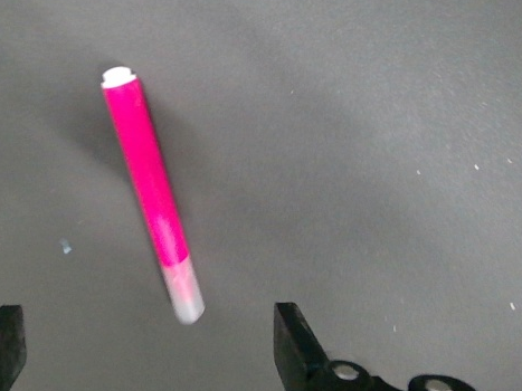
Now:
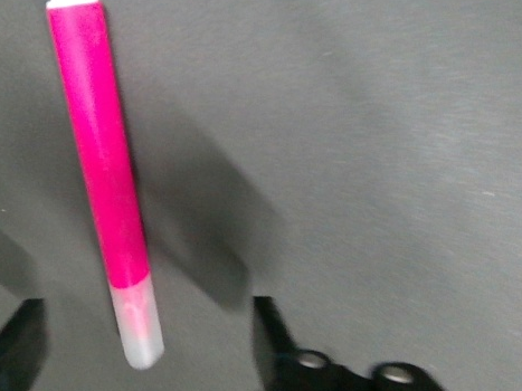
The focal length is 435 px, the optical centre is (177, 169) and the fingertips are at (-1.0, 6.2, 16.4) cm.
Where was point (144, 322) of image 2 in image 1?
[189, 289]
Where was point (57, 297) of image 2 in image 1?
[122, 279]
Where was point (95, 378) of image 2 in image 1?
[156, 335]
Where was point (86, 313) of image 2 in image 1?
[144, 288]
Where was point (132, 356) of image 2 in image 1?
[181, 316]
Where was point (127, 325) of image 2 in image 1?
[176, 293]
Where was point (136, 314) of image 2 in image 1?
[182, 284]
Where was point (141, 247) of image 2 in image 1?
[182, 236]
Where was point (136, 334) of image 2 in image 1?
[183, 299]
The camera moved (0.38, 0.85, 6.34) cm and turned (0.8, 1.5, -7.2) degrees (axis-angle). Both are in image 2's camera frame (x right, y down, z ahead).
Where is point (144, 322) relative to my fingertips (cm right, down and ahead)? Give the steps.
Match in image 1: (189, 289)
Lens distortion: small
Corrected for the turn = (189, 289) rotated by (-0.8, -1.5, 7.2) degrees = (162, 295)
Disparity in y = 295 - 322 = -27 px
Pixels from centre = 295 - 169 = 126 px
Depth = (focal length * move down - pixels from centre * move ahead) / disparity = (435 * 0.85 - 126 * 6.34) / (-27) = (369.75 - 798.84) / (-27) = -429.09 / (-27) = 15.9 cm
Right of the camera = (x - centre x) * depth / focal length = (144 - 177) * 15.9 / 435 = -1.2 cm
Down from the camera = (y - centre y) * depth / focal length = (322 - 169) * 15.9 / 435 = 5.6 cm
From the fingertips = (right, down, depth) - fingertips = (-1.2, 5.6, 15.9) - (-1.0, 6.2, 16.4) = (-0.2, -0.6, -0.5) cm
Between the fingers? yes
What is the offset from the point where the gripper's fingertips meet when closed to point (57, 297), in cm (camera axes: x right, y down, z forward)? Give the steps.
Match in image 1: (122, 279)
Lens distortion: small
Corrected for the turn = (122, 279) rotated by (-0.8, -1.5, 7.2) degrees = (96, 277)
Disparity in x = 96 - 57 = 39 px
Pixels from centre = 96 - 177 = -81 px
Depth = (focal length * move right - pixels from centre * move ahead) / disparity = (435 * 0.38 - (-81) * 6.34) / 39 = (165.3 - (-513.54)) / 39 = 678.84 / 39 = 17.4 cm
Right of the camera = (x - centre x) * depth / focal length = (57 - 177) * 17.4 / 435 = -4.8 cm
Down from the camera = (y - centre y) * depth / focal length = (297 - 169) * 17.4 / 435 = 5.1 cm
From the fingertips = (right, down, depth) - fingertips = (-4.8, 5.1, 17.4) - (-1.0, 6.2, 16.4) = (-3.8, -1.1, 1.0) cm
Between the fingers? maybe
